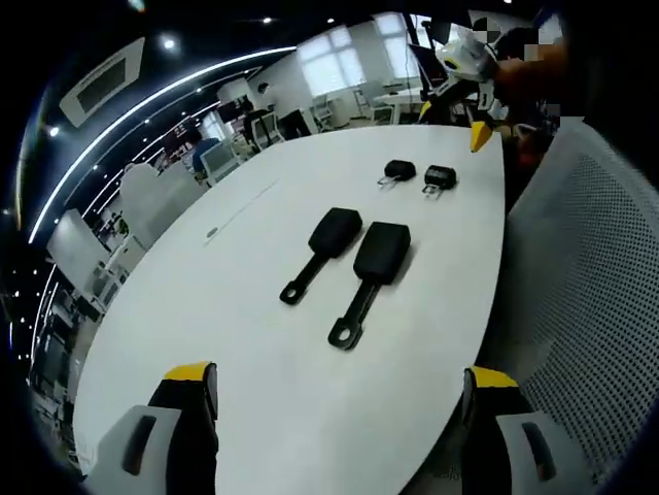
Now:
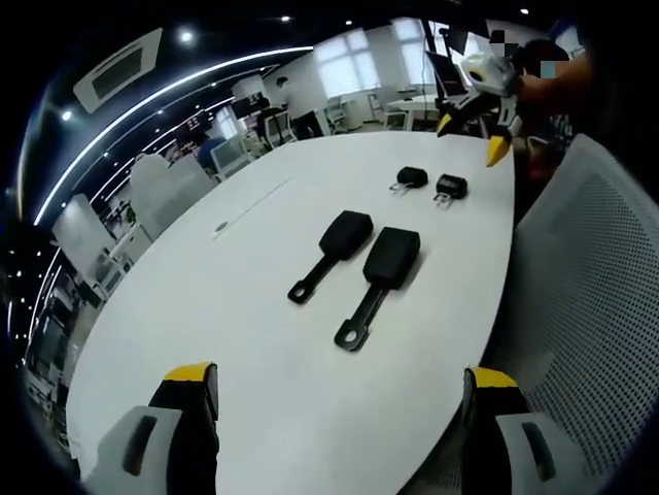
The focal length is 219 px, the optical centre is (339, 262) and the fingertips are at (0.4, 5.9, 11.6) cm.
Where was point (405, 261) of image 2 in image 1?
[396, 255]
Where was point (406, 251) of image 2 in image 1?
[396, 245]
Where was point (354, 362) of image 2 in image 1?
[349, 361]
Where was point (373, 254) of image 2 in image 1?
[363, 250]
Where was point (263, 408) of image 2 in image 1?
[261, 412]
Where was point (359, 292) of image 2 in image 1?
[351, 289]
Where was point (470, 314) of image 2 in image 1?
[464, 306]
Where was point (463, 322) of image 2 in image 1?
[458, 315]
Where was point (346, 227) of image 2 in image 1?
[335, 224]
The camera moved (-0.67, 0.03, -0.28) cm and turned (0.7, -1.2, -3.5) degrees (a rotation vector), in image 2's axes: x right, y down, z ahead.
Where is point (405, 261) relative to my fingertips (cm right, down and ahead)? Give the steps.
In image 1: (396, 255)
Lens distortion: small
Corrected for the turn = (396, 255) rotated by (-0.7, 1.2, 3.5) degrees = (401, 261)
Parallax in x = 401 − 405 = -4 px, too small to triangulate
Depth ≈ 23.1 cm
Right of the camera ≈ 7.2 cm
Down from the camera ≈ -0.2 cm
Offset = (right, down, depth) − fingertips = (7.2, -0.2, 23.1) − (0.4, 5.9, 11.6) = (6.8, -6.1, 11.5) cm
Would the fingertips close on that exact spot? no
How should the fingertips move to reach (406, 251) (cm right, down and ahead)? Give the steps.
In image 1: (396, 245)
Lens distortion: small
Corrected for the turn = (396, 245) rotated by (-0.7, 1.2, 3.5) degrees = (402, 251)
Parallax in x = 402 − 406 = -4 px, too small to triangulate
Depth ≈ 23.5 cm
Right of the camera ≈ 7.4 cm
Down from the camera ≈ -1.3 cm
Offset = (right, down, depth) − fingertips = (7.4, -1.3, 23.5) − (0.4, 5.9, 11.6) = (7.0, -7.2, 11.9) cm
Would the fingertips close on that exact spot? no
